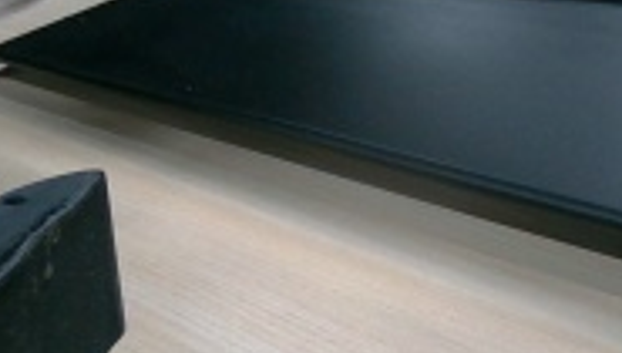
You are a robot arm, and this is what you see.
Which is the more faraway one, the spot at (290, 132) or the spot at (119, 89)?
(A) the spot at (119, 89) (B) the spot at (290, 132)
(A) the spot at (119, 89)
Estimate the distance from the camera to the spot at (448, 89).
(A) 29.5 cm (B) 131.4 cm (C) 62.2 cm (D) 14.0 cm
(A) 29.5 cm
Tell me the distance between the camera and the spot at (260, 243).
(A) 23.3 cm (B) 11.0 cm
(A) 23.3 cm
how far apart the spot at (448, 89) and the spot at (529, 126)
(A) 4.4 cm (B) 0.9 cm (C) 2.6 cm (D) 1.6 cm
(A) 4.4 cm
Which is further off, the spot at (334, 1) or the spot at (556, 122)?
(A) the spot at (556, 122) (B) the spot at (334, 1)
(B) the spot at (334, 1)
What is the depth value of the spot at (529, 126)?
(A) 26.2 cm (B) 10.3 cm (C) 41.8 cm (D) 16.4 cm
(A) 26.2 cm
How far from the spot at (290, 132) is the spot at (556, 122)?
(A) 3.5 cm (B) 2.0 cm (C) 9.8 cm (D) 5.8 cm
(C) 9.8 cm
